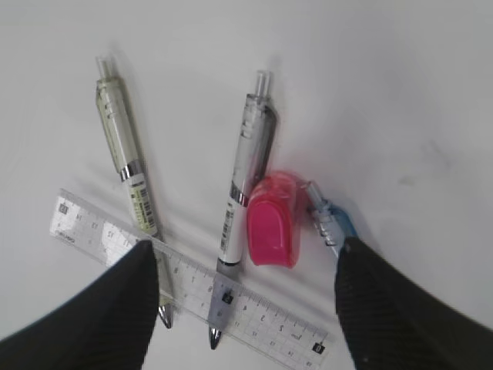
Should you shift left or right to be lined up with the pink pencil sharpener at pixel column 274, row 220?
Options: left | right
right
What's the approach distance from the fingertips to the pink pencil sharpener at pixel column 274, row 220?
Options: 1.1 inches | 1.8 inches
1.1 inches
